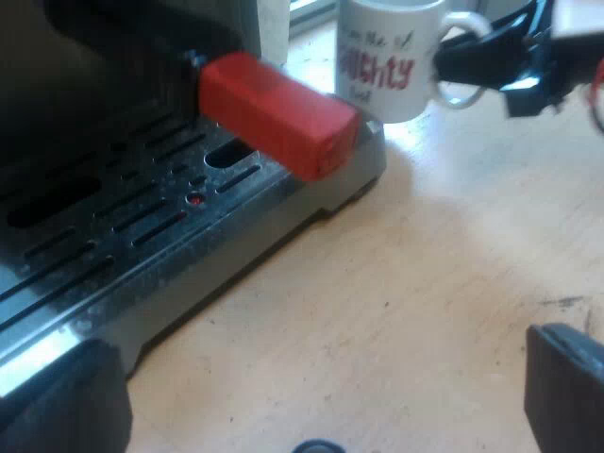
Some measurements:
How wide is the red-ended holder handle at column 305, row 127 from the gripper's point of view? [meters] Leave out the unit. 0.023
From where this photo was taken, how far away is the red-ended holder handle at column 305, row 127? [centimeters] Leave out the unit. 15.3
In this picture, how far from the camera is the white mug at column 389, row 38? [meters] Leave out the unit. 0.370
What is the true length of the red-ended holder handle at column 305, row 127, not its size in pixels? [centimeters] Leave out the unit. 4.9
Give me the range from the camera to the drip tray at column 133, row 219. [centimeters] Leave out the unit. 31.0
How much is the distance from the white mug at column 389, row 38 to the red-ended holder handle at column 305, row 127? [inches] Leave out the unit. 9.6
